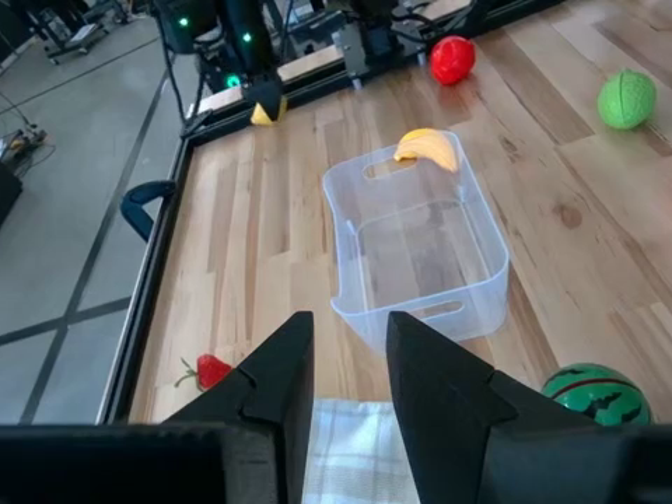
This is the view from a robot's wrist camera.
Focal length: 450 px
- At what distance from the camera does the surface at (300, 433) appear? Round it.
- Estimated at 8cm.
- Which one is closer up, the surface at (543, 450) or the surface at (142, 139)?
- The surface at (543, 450) is nearer.
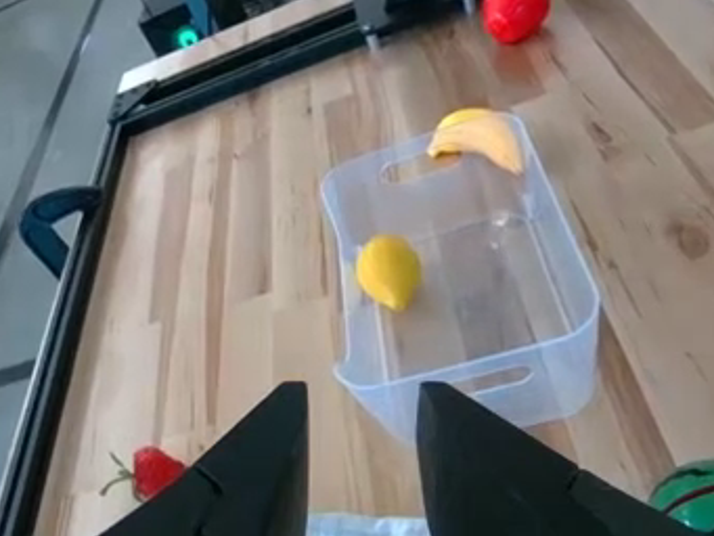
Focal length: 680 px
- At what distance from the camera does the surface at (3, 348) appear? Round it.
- Estimated at 223cm.
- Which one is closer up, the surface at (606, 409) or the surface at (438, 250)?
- The surface at (606, 409) is nearer.
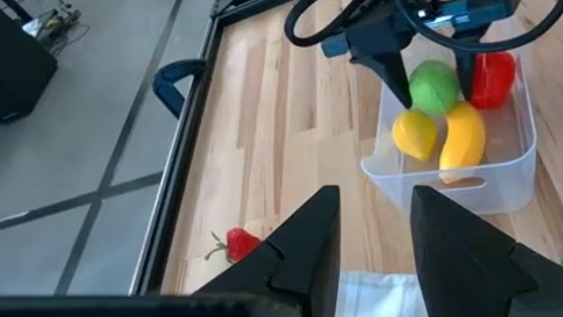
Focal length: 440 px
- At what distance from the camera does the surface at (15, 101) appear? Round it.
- Estimated at 361cm.
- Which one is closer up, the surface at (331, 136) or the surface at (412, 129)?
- The surface at (412, 129) is nearer.
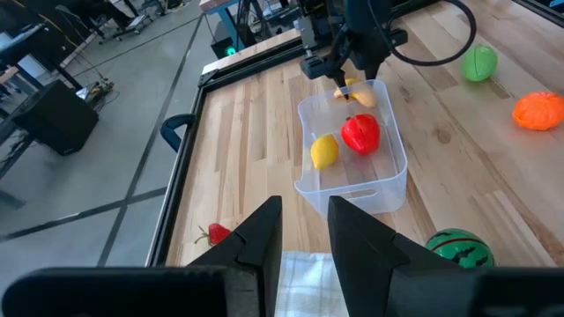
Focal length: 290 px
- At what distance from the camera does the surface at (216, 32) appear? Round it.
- Estimated at 225cm.
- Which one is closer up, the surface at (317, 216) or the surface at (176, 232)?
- The surface at (317, 216) is nearer.
